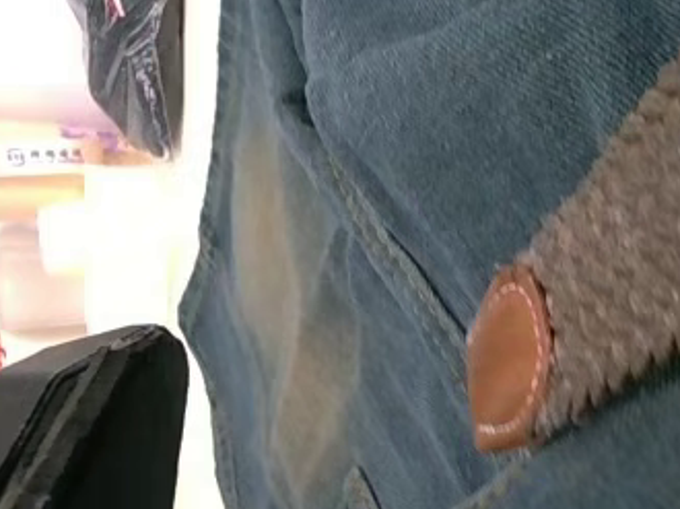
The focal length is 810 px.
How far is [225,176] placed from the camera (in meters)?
0.415

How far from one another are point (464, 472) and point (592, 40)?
0.298ft

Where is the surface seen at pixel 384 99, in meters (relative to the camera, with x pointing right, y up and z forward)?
(0.010, 0.035, 0.187)

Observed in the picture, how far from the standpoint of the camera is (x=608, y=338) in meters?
0.109

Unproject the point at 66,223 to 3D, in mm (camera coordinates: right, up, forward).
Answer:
(-203, 22, 627)

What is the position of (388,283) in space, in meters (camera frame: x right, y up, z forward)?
(0.012, -0.007, 0.202)

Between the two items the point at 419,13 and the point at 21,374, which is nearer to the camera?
the point at 21,374

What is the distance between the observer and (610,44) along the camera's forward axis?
12.0cm

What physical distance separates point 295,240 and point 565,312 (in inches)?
7.33

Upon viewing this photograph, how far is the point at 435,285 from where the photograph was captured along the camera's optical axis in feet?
0.576

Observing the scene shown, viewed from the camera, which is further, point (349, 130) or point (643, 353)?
point (349, 130)

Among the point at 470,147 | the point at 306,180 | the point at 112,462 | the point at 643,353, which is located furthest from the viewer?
the point at 306,180

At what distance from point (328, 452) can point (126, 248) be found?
38.2cm

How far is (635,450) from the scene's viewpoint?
0.374ft

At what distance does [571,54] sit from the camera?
0.417 feet

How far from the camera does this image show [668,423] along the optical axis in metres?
0.108

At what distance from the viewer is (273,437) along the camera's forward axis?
330 mm

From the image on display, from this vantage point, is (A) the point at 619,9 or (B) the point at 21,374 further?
(A) the point at 619,9

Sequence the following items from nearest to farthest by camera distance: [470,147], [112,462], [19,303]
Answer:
[112,462]
[470,147]
[19,303]

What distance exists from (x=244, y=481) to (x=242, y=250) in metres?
0.112

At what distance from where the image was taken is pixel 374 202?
0.199 m

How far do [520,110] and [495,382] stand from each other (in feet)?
0.155

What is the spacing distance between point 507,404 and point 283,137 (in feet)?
0.572
